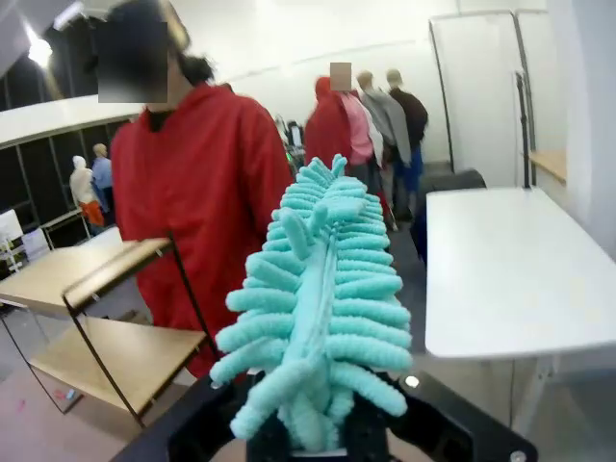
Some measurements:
Question: Can you tell if the point at (94, 126) is closer to the camera than the point at (338, 111)?
(a) Yes (b) No
Answer: (b) No

Question: Can you tell if the point at (271, 52) is closer to the camera than the point at (115, 315)?
(a) Yes (b) No
Answer: (b) No

Question: So how far away from us is the point at (418, 67) in this picture?
(a) 750 centimetres (b) 233 centimetres (c) 418 centimetres
Answer: (c) 418 centimetres

Question: distance camera the point at (416, 89)
(a) 52 centimetres (b) 427 centimetres (c) 212 centimetres (d) 105 centimetres
Answer: (b) 427 centimetres

Question: Where along the depth axis is the point at (281, 123), counting from the camera?
(a) 111 centimetres (b) 469 centimetres (c) 964 centimetres (d) 229 centimetres
Answer: (b) 469 centimetres

Question: what's the real distance the point at (418, 67) to the point at (94, 126)
(a) 1268 centimetres (b) 2669 centimetres (c) 286 centimetres (d) 603 centimetres
Answer: (d) 603 centimetres

